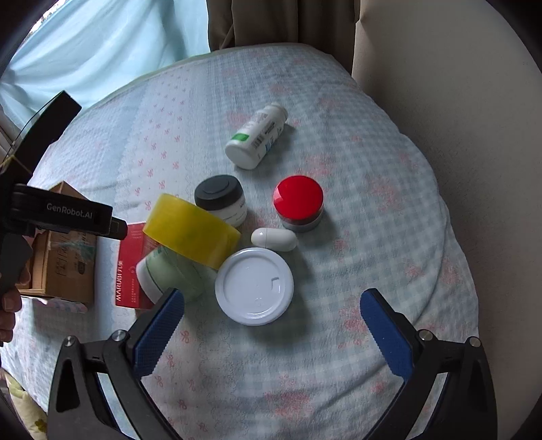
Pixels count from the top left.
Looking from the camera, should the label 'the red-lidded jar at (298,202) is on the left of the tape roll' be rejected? yes
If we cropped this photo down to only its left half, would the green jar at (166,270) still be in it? yes
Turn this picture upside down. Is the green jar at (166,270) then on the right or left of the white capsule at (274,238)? right
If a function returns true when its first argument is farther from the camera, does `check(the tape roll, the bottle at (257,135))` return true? no
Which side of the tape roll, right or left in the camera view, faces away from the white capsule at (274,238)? left
